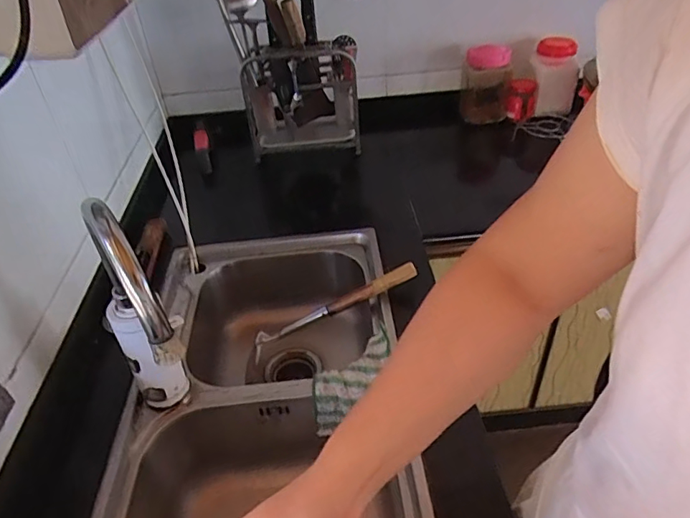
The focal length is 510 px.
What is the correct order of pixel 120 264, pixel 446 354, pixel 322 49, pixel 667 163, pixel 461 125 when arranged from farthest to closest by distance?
pixel 461 125 → pixel 322 49 → pixel 120 264 → pixel 446 354 → pixel 667 163

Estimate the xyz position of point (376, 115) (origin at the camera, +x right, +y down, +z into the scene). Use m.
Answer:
(0.084, -0.386, 1.367)

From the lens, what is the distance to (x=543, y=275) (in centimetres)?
36.9

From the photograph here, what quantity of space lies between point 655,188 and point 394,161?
1.148m

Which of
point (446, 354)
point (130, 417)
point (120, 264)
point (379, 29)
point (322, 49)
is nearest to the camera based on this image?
point (446, 354)

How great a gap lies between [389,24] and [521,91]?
1.202ft

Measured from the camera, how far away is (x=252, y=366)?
972mm

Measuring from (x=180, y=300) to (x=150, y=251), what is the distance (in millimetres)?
114

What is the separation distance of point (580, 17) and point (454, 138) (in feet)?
1.332

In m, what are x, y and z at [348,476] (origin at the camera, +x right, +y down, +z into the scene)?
(0.002, 0.157, 0.368)

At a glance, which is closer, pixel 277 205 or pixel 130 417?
pixel 130 417

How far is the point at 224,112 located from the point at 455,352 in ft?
3.867

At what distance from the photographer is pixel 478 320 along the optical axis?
14.91 inches

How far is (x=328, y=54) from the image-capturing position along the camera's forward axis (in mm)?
1115

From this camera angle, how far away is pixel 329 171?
1.326 metres

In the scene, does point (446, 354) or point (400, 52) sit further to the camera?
point (400, 52)

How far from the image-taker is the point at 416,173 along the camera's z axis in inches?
54.30

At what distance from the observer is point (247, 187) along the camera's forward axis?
1.252m

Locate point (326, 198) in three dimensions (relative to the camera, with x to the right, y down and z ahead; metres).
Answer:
(-0.049, -0.161, 1.352)

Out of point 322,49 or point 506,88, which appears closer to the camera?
point 322,49

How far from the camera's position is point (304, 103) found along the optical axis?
1142 millimetres

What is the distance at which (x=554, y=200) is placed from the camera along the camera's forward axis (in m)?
0.348

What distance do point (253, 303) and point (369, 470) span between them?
0.674 meters
